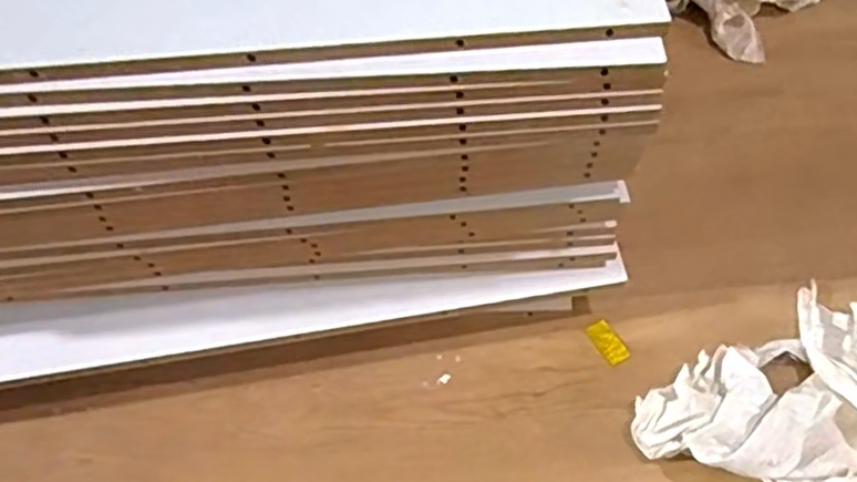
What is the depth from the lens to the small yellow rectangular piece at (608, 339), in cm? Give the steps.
Edges: (592, 323), (623, 362)
Physical size across the view ~ 4.7 cm
Size in pixels = sqrt((623 - 592)**2 + (362 - 323)**2) = 50 px
Focal length ~ 770 px
Depth = focal length * physical size / size in pixels = 770 * 4.7 / 50 = 72.4 cm
